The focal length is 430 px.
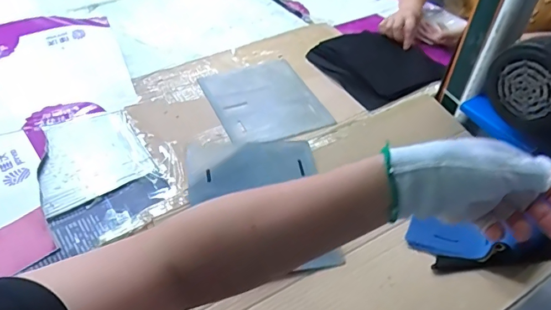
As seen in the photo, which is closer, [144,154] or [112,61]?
[144,154]

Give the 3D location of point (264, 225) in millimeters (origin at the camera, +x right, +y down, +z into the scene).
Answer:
(-9, 54, 332)

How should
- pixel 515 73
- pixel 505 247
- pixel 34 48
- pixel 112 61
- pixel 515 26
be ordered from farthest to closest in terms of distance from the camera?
pixel 112 61, pixel 34 48, pixel 515 26, pixel 515 73, pixel 505 247

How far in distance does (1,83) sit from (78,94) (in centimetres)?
15.9

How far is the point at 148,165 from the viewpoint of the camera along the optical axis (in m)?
0.71

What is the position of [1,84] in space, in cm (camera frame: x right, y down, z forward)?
(-56.3, -14.4, 89.3)

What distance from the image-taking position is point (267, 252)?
338mm

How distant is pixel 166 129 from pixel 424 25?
702 millimetres

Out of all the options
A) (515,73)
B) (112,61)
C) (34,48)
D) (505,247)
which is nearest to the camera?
(505,247)

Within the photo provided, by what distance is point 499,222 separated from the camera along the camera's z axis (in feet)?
1.17

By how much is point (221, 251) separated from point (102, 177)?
0.43 m

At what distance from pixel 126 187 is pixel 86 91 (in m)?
0.45

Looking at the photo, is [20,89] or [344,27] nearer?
[20,89]

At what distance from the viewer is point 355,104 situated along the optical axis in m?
0.84

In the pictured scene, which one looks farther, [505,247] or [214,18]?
[214,18]

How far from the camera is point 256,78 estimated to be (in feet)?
2.91

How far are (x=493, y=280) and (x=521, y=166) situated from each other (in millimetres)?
277

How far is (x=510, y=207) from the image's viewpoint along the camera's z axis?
1.166 ft

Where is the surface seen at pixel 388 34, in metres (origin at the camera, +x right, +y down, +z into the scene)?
(0.255, -0.273, 0.982)

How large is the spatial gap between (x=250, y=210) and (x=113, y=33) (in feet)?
2.82

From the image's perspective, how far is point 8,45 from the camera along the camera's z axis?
90.6cm

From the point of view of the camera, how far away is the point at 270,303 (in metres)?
0.54

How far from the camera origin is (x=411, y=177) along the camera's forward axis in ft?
1.06
